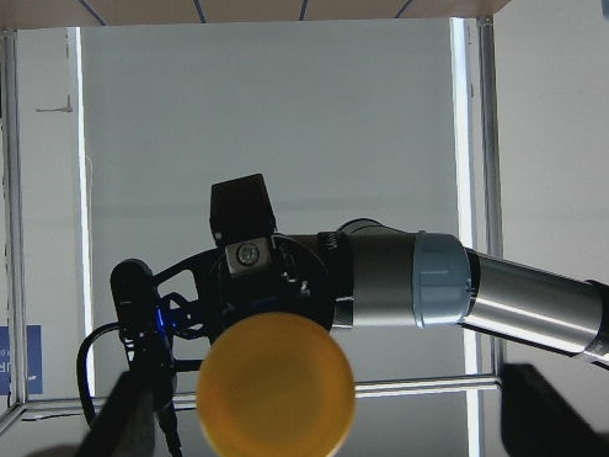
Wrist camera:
How far apart sideways are the gripper tips and the yellow cap at pixel (274, 383), and in what direction?
-> left: 1.4cm
Work out how far the yellow cap at pixel (274, 383) is from the camera's viewpoint.
(A) 15.6cm
(B) 32.2cm
-> A
